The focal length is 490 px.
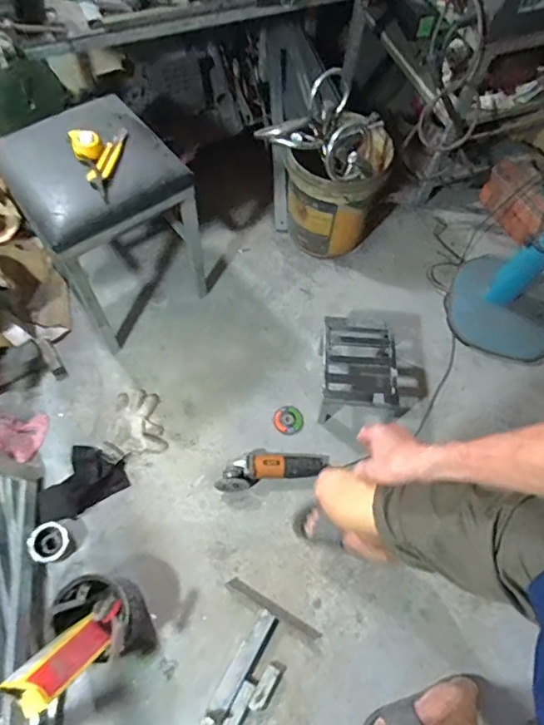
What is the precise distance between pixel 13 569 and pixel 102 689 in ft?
1.15

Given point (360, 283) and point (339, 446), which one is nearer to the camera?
point (339, 446)

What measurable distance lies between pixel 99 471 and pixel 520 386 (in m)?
1.24

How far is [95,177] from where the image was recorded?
107.9 centimetres

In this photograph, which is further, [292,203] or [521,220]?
[521,220]

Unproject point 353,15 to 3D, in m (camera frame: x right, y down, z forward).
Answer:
(0.247, -1.049, 1.489)

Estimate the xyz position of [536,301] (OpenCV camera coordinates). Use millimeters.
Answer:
(841, -195, 1570)

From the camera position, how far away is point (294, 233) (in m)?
1.69

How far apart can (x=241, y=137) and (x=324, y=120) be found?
337mm

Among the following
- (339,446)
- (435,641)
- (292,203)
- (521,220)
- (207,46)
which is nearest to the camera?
(435,641)

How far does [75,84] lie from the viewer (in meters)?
1.95

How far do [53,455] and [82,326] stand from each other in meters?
0.40

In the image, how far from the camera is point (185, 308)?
1.54 m

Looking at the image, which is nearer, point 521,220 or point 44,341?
point 44,341

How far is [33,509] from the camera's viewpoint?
1.26 m

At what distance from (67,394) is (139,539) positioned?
1.552 feet

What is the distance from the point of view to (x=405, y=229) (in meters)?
1.72

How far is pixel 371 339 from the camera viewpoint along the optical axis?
4.476ft

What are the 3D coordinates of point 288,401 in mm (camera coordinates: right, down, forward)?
(47, 115, 1435)

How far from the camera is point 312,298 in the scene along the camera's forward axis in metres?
1.64

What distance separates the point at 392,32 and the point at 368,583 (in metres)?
1.76

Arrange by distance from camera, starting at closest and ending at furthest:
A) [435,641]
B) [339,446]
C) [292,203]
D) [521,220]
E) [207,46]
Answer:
[435,641] → [339,446] → [292,203] → [521,220] → [207,46]

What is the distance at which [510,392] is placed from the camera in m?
1.48
